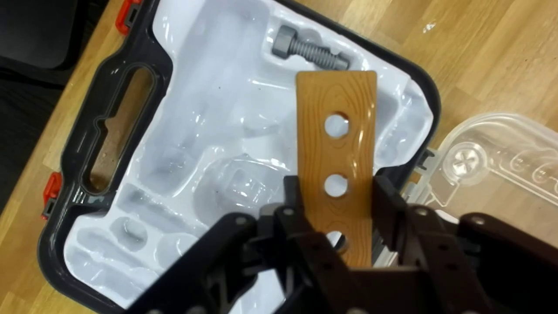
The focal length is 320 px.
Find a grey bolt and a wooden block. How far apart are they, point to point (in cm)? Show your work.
Grey bolt: at (289, 46), depth: about 22.0 cm
Wooden block: at (334, 92), depth: about 15.6 cm
Offset across the image: about 4.9 cm
Depth offset = 22.0 - 15.6 = 6.4 cm
Total distance = sqrt(offset across the image^2 + depth offset^2) = sqrt(4.9^2 + 6.4^2) = 8.1 cm
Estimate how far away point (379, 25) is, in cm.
25.7
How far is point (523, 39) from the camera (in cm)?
25.2
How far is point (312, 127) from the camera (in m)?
0.159
